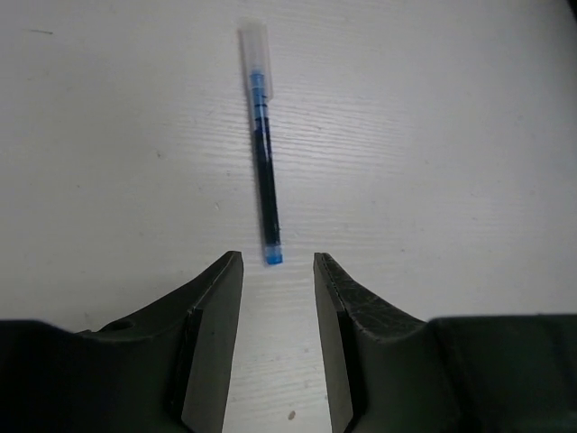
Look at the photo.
**Please determine whether the point at column 117, row 150 is closer to the camera than the point at column 306, row 51. Yes or no?**
Yes.

**What's the camera depth reading for the point at column 176, row 240? Report lengths in centimeters. Reply in plain English.**
I'd say 19.5 cm.

**Say the depth of the point at column 351, row 266. Report lengths in centimeters. Reply in plain English.**
The depth is 22.6 cm.

**Kindly provide the distance between the point at column 117, row 150 and the point at column 306, row 51. Report lengths in centimeters. Reply in plain English.**
About 12.6 cm.

